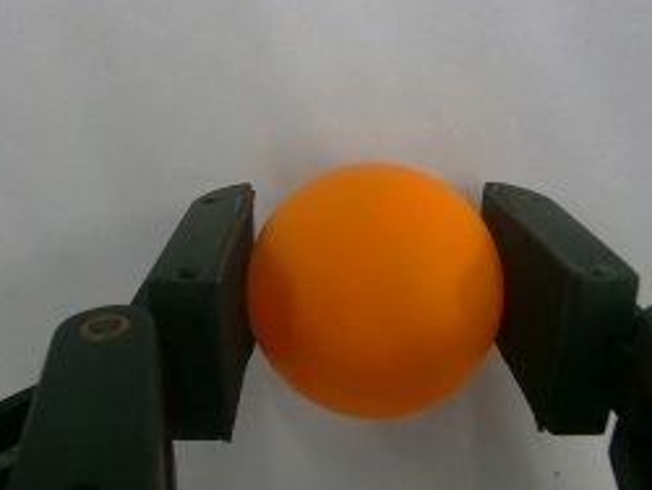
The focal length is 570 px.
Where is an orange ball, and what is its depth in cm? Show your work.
Location: (376, 264)
Edges: (249, 290), (502, 290)
Size in the image = 502 − 249 = 253 px
Physical size ≈ 3.7 cm
Distance from the camera = focal length × physical size / size in the image = 570 × 3.7 / 253 = 8.3 cm
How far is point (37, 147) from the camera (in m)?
0.112
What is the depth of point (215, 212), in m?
0.087
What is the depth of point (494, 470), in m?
0.110
